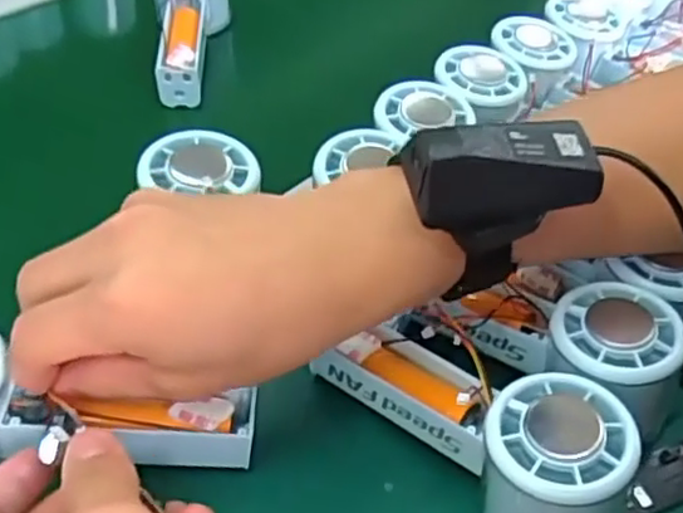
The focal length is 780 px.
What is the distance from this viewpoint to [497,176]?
0.864 ft

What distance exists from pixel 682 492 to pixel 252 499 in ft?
0.611

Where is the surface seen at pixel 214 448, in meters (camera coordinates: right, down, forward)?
(-0.050, 0.077, 0.327)

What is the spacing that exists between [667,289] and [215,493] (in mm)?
217

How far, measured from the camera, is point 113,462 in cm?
27.4

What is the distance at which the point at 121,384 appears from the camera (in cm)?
30.2

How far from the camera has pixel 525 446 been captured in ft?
0.944

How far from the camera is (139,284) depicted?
0.864 feet

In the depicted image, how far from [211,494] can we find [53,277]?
4.41 inches

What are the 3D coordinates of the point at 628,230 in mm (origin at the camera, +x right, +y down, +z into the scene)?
(124, -11, 324)

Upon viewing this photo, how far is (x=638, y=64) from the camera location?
52.2 centimetres

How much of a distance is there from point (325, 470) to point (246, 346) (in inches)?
3.63

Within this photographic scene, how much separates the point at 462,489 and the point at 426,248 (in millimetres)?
111

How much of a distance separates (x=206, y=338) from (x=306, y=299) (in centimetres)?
3.7

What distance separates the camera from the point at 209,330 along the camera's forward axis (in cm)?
27.3

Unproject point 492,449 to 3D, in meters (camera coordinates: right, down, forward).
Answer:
(0.058, 0.072, 0.291)

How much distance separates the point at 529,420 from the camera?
0.296m

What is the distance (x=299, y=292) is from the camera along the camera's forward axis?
11.13 inches
